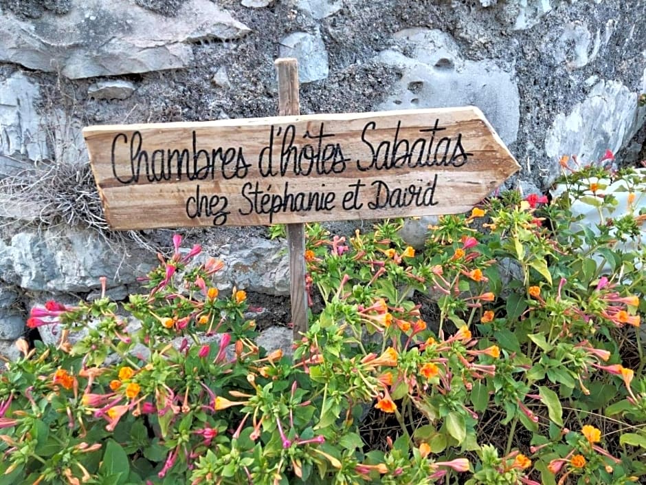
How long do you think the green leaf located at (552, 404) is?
Around 0.055 meters long.
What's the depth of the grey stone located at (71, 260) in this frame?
I'd say 1.006 meters.
